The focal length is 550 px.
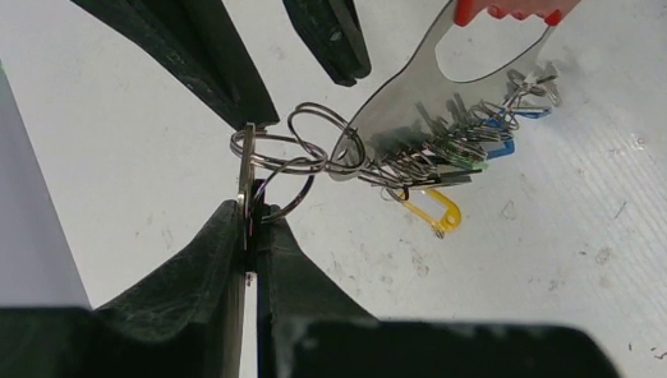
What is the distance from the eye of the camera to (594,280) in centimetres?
35.9

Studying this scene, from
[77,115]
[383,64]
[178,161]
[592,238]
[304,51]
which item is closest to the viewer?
[592,238]

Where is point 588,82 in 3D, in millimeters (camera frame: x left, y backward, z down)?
(-149, -339, -64)

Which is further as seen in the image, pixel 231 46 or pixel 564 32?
pixel 564 32

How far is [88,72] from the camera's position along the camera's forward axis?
2.071ft

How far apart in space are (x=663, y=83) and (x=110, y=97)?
0.532 m

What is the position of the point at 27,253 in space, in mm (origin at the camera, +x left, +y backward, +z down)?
(418, -720, 89)

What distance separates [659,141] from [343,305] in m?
0.305

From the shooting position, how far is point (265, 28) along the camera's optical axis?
46.7 cm

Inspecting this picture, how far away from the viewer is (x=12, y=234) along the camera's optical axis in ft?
2.342

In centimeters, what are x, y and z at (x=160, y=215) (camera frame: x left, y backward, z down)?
(19.2, -59.7, 2.9)

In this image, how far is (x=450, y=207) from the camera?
1.312ft

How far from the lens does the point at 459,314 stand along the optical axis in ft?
1.358

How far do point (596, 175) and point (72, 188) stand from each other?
2.006 ft

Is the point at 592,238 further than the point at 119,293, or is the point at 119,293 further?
the point at 119,293

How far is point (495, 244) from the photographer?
1.278ft

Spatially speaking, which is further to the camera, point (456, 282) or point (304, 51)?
point (304, 51)

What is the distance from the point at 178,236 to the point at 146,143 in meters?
0.109

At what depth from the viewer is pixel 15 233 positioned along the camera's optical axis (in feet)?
2.356

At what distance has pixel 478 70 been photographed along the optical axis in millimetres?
374

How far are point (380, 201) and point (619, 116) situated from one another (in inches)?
6.72

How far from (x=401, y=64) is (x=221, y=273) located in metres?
0.332

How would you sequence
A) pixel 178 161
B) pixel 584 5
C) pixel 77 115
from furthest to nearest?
pixel 77 115 > pixel 178 161 > pixel 584 5
